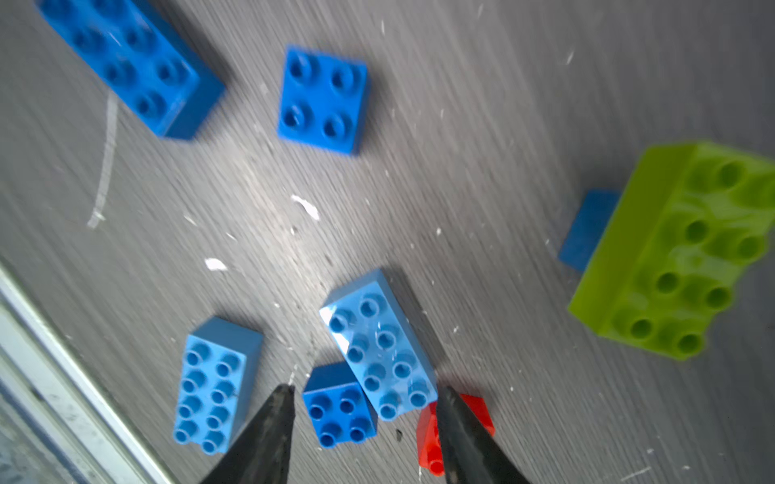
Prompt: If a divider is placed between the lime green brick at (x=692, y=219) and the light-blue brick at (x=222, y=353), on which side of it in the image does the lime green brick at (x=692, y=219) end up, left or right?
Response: Right.

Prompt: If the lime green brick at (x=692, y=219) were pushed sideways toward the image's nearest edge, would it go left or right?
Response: Right.

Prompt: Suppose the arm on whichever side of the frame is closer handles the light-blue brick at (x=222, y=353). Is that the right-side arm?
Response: No.

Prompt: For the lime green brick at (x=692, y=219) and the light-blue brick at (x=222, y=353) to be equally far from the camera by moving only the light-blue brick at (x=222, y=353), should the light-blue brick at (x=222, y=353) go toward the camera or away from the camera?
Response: Toward the camera.

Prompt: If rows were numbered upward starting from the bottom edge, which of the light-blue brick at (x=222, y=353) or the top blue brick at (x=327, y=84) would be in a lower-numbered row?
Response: The light-blue brick.

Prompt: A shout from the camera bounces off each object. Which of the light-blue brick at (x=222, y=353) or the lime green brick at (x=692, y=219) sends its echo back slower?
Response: The light-blue brick.

